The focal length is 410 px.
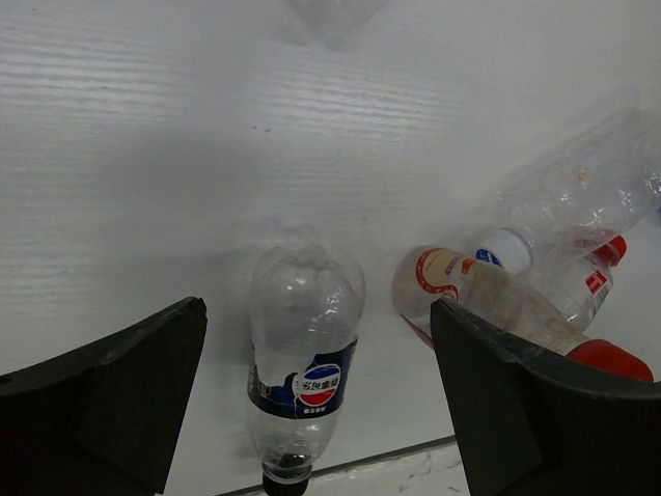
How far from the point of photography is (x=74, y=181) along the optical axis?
19.4 centimetres

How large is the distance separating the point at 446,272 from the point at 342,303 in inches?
2.90

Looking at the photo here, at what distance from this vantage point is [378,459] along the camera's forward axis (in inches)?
12.73

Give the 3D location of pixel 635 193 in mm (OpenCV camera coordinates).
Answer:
(275, -49, 360)

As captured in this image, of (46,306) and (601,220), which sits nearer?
(46,306)

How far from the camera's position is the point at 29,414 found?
2.50 inches

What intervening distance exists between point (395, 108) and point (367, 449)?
253mm

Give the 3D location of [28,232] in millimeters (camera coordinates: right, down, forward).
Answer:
(-143, -7, 192)

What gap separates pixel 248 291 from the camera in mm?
243

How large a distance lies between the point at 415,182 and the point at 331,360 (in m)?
0.13

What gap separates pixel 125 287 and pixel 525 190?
28.1 centimetres

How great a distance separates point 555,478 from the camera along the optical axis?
0.07 m

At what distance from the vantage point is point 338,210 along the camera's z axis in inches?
9.89

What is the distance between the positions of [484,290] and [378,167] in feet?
0.32

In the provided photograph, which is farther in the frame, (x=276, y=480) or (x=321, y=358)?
(x=276, y=480)

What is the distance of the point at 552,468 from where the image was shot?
67 millimetres

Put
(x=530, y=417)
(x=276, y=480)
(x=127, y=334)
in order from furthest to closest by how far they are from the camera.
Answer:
(x=276, y=480)
(x=127, y=334)
(x=530, y=417)

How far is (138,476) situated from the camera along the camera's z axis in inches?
3.81

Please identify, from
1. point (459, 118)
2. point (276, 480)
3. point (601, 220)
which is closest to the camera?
point (276, 480)

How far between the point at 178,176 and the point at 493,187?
21.4cm

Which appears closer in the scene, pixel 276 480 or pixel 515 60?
pixel 276 480

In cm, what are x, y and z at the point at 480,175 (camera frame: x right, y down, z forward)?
(10.7, -5.1, 28.7)

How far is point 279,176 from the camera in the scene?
0.23m
